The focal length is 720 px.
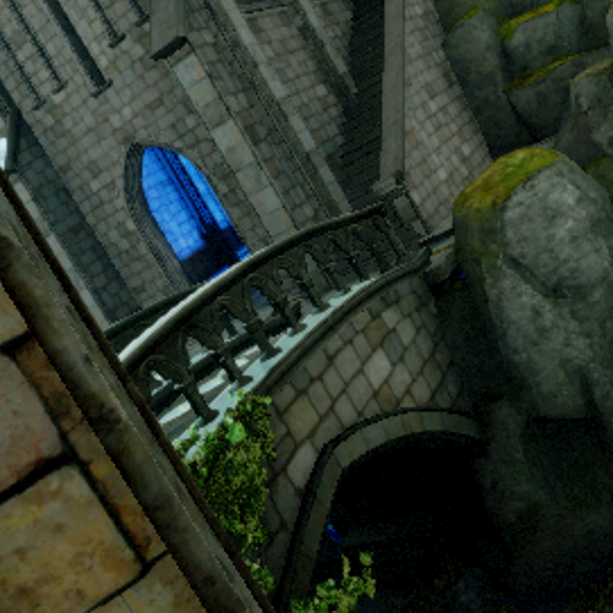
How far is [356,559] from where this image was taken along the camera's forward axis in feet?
51.3

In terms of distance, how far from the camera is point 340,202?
15.6m

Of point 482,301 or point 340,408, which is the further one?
point 482,301

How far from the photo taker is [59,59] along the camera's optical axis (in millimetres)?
17524

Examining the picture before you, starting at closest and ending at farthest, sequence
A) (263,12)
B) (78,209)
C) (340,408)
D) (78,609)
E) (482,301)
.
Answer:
(78,609) < (340,408) < (482,301) < (263,12) < (78,209)

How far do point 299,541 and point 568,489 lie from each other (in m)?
5.67

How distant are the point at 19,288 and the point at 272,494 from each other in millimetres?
6428

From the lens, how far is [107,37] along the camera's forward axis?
16.5 m

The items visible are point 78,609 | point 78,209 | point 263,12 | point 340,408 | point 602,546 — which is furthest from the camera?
point 78,209

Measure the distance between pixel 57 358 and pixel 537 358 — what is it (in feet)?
32.6

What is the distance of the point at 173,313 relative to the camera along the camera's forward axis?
8.39 meters

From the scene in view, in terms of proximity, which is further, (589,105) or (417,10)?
(417,10)

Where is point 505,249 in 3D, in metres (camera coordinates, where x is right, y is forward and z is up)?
(3.19, 11.29, 0.95)

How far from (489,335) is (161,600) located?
9.67 meters

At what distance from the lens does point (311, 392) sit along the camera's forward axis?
947cm

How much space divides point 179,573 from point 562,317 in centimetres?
969

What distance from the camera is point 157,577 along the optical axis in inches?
107

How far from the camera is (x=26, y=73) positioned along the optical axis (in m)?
18.2

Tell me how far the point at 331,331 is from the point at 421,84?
339 inches

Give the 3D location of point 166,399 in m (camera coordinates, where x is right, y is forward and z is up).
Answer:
(-2.08, 11.70, -1.30)

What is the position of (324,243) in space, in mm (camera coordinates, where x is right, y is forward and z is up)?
(306, 10909, 1023)

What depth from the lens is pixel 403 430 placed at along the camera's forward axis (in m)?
10.5

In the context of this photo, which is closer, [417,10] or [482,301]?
[482,301]
